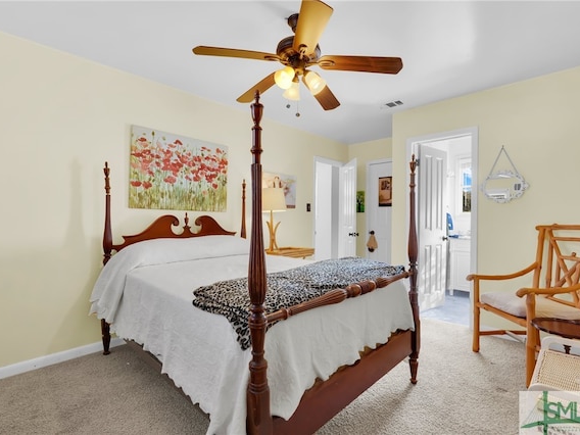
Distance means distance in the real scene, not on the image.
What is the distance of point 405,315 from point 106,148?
282 centimetres

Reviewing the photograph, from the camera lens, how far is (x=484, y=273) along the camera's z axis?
3191 millimetres

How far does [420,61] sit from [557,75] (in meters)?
1.37

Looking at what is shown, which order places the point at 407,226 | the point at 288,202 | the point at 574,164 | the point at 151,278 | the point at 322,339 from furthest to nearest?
the point at 288,202 > the point at 407,226 > the point at 574,164 > the point at 151,278 > the point at 322,339

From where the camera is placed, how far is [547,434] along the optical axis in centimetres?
115

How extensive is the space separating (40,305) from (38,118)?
145 cm

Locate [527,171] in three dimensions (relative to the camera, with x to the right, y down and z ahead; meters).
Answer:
(2.31, -0.45, 2.93)

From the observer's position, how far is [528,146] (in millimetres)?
2915

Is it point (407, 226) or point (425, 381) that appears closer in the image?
point (425, 381)

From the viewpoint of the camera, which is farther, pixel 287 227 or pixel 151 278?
pixel 287 227

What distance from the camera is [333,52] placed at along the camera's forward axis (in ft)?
7.98

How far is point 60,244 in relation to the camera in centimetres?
254

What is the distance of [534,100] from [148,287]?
3.70 m

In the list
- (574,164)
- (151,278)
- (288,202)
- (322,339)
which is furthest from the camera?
(288,202)

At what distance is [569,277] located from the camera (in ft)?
8.18

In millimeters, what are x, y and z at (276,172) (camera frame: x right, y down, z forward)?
(-184, -625, 4229)

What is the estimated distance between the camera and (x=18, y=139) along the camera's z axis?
2.34 meters

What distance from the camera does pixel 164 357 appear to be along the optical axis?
5.32 feet

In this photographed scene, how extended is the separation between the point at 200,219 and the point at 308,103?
1.78 metres

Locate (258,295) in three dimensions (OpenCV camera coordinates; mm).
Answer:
(-113, 286, 1125)

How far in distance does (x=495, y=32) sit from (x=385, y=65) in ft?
3.39

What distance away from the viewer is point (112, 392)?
6.84 ft

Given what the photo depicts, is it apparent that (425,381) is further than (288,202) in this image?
No
